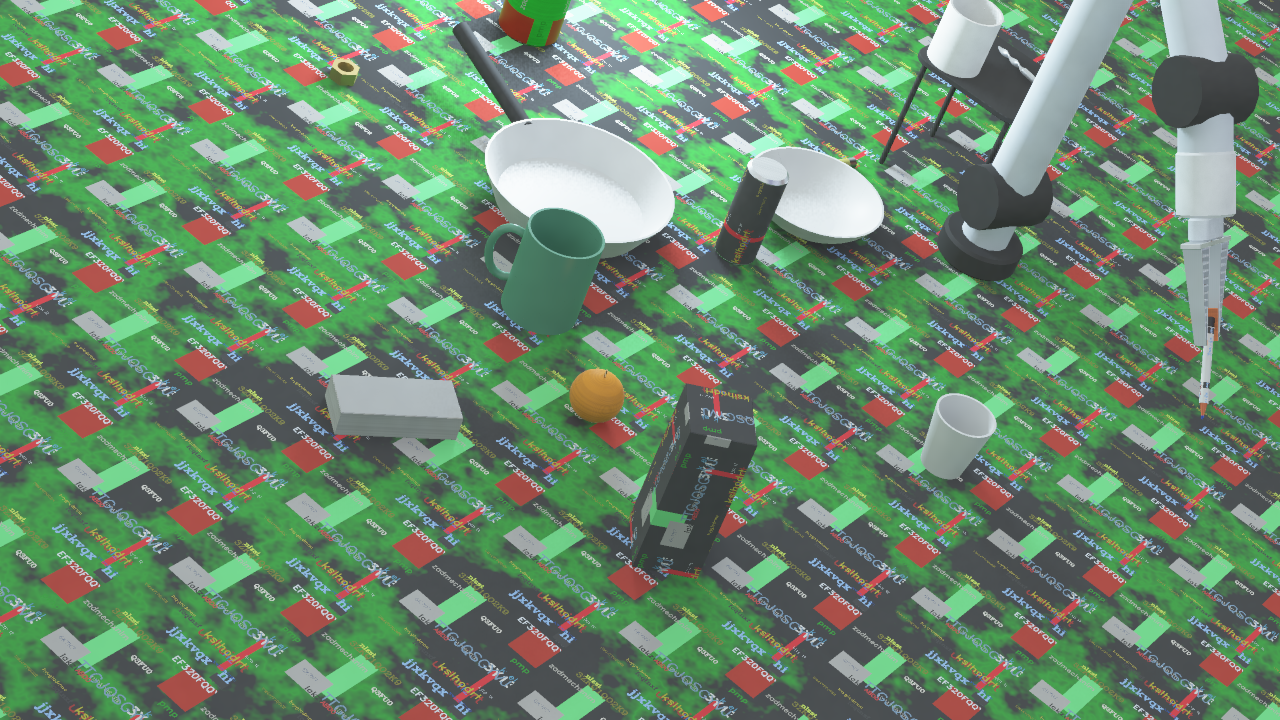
1. Width across the box at (393,407), please. Measure in feet.
That'd be about 0.2 ft.
2. depth from camera for the pen at (1206,367)
Measure in feet.
Close to 10.0 ft.
3. How long do you think the box at (393,407) is, in feet?
It measures roughly 0.5 ft.
4. The pen at (1206,367) and the box at (393,407): distance, in feet?
Straight line: 3.2 ft.
5. ok so the box at (393,407) and the bowl at (824,198), which one is further away from the camera in this shot
I'd go with the bowl.
